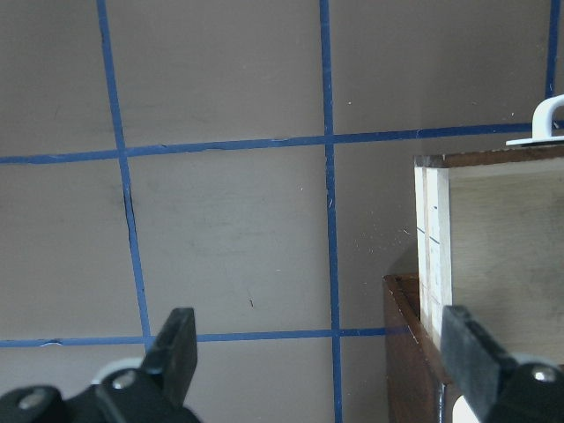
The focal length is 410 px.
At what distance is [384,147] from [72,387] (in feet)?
1.654

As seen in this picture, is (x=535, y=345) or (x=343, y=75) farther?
(x=343, y=75)

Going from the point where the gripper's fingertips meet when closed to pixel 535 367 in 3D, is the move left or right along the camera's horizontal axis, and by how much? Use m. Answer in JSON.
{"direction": "right", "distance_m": 0.047}

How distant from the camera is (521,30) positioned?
0.435 m

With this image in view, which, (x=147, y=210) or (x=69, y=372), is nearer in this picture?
(x=147, y=210)

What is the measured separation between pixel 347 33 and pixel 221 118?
16.6cm

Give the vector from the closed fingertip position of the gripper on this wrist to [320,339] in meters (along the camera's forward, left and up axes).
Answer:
(0.355, -0.028, -0.123)

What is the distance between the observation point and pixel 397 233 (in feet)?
1.587

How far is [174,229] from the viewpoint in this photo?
1.621ft

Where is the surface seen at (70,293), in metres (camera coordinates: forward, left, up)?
(0.516, 0.274, -0.103)

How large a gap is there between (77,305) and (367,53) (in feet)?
1.513

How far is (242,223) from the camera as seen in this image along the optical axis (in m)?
0.489

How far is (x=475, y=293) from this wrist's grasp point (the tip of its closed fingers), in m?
0.257

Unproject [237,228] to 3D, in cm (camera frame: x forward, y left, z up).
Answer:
(49.1, 6.1, -2.2)

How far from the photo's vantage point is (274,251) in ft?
1.622

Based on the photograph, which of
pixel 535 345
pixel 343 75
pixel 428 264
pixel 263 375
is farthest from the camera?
pixel 263 375

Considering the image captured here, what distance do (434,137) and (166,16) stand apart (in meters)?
0.322

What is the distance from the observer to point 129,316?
0.519 meters

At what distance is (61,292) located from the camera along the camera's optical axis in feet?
1.692

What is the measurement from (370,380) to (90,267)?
37.8 centimetres

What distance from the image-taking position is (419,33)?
440 millimetres

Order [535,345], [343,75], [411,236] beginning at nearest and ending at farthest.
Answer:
[535,345], [343,75], [411,236]

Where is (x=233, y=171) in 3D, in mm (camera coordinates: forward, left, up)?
(477, 65, 45)

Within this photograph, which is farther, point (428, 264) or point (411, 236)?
point (411, 236)

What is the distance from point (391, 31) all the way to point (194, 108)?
231mm

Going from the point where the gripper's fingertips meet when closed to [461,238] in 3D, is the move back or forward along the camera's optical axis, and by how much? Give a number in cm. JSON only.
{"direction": "forward", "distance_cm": 19.8}

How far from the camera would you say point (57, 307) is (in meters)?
0.520
